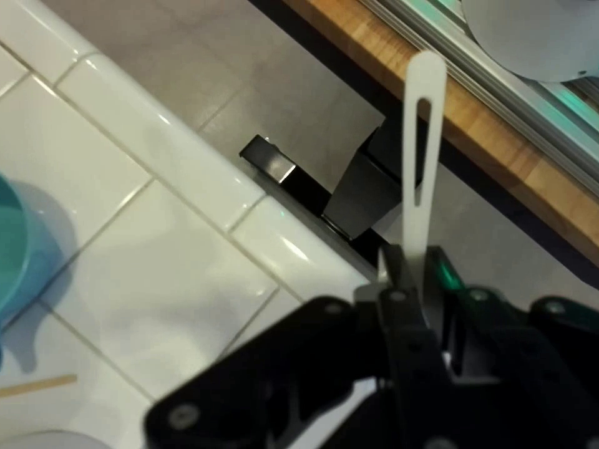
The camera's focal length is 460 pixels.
What's the straight distance from the spoon @ <417, 225> over to the surface at <175, 283>?
A: 135 millimetres B: 192 millimetres C: 275 millimetres D: 94 millimetres
B
For this image, determine the depth of the surface at <241, 224>.
A: 314 millimetres B: 662 millimetres
A
How far does the thin wooden stick @ <9, 391> lie from the point of view of this shot?
A: 562 millimetres B: 290 millimetres
B
Between the surface at <215, 54> and the thin wooden stick @ <9, 391>, what's the distance?
A: 1233 millimetres B: 1800 millimetres C: 2627 millimetres D: 3835 millimetres
A
Depth to the spoon @ <417, 225>, please.
A: 164 millimetres B: 92 millimetres C: 525 millimetres D: 294 millimetres
A
which one closer to camera, the surface at <388, 122> or the surface at <317, 20>?
A: the surface at <388, 122> B: the surface at <317, 20>
B
Camera distance of the surface at <30, 225>?
A: 525 millimetres B: 1091 millimetres C: 253 millimetres D: 2268 millimetres
C
Give me the range from the camera to the surface at <175, 283>.
A: 306 millimetres B: 463 millimetres
A
